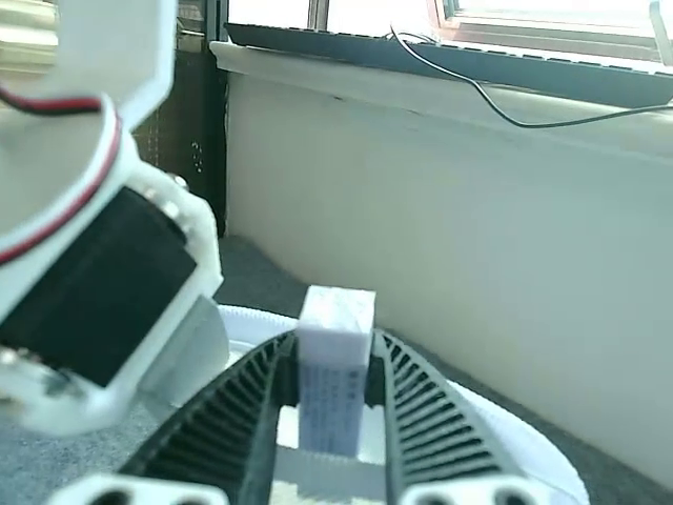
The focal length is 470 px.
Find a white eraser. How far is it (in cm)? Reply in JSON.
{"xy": [334, 326], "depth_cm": 11.3}
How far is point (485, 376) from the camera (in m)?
0.461
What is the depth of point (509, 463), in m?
0.082
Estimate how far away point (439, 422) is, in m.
0.091
